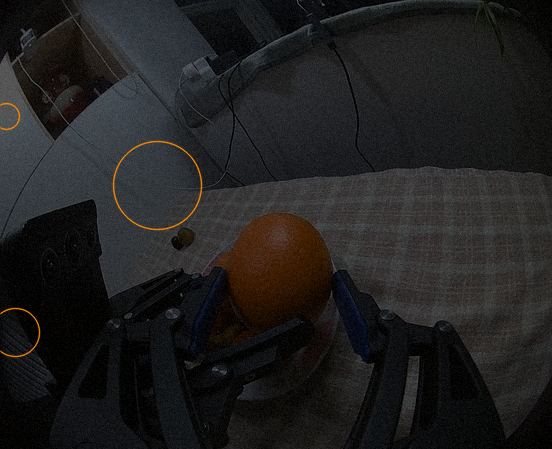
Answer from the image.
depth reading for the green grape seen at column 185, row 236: 0.371 m.
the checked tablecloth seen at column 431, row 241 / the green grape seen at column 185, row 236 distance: 0.380 m.
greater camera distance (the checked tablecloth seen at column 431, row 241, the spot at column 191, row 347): The checked tablecloth seen at column 431, row 241.
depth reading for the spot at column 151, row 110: 0.478 m.
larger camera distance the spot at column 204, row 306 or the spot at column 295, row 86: The spot at column 295, row 86.
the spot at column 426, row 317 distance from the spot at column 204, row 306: 0.160 m.
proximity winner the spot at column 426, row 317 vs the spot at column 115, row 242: The spot at column 426, row 317.
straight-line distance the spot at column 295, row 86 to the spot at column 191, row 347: 0.412 m.
